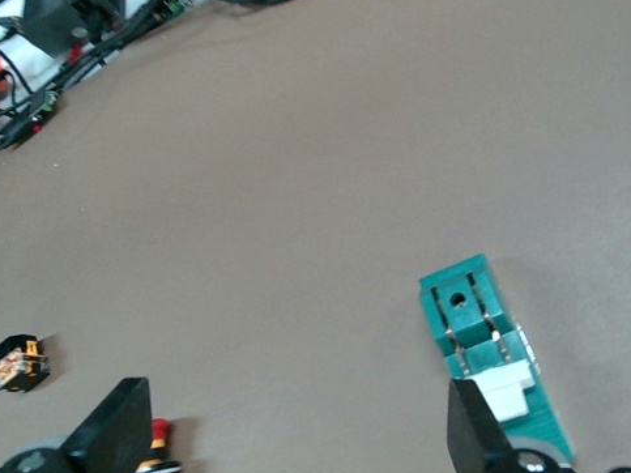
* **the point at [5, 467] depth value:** 9.7 centimeters
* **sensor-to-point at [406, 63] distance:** 40.1 centimeters
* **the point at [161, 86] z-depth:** 54.1 centimeters
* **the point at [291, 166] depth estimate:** 42.2 centimeters
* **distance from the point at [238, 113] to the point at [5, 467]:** 40.9 centimeters
